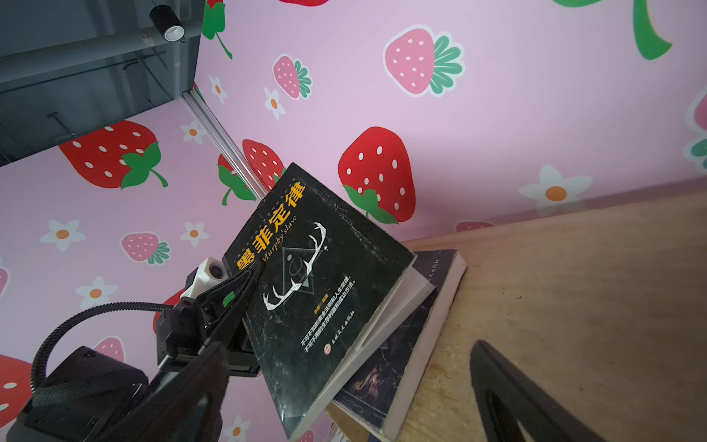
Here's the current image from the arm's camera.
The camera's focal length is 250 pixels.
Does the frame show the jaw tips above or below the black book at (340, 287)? In the frame, the jaw tips are below the black book at (340, 287).
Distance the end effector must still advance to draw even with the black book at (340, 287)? About 7.7 cm along the axis.
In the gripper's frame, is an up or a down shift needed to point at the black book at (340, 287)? It's down in the gripper's frame.
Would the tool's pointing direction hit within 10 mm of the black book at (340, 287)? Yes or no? no
